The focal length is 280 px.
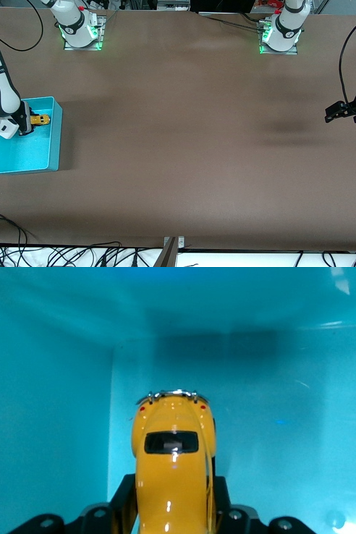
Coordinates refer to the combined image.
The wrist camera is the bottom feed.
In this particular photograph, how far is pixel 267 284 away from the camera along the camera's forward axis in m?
0.11

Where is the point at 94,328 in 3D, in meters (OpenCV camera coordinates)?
(-0.053, -0.045, 0.179)

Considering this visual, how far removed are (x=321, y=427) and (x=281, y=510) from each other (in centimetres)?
5.4

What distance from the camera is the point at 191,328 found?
17.3 centimetres

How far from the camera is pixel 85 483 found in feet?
0.62

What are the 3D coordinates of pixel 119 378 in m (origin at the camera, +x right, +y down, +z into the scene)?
(-0.043, -0.016, 0.207)

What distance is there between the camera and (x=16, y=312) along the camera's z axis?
0.14 m

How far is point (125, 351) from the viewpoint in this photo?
20.4cm

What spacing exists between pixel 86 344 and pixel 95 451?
72 mm

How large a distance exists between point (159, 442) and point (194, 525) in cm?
4.4

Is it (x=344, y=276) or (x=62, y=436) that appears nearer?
(x=344, y=276)

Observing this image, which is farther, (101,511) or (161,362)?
(161,362)

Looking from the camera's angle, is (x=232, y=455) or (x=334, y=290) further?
(x=232, y=455)

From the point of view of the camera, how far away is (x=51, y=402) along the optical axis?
0.535ft

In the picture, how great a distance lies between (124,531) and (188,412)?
64mm

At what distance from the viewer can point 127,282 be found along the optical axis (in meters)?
0.12

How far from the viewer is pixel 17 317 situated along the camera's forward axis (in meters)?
0.14
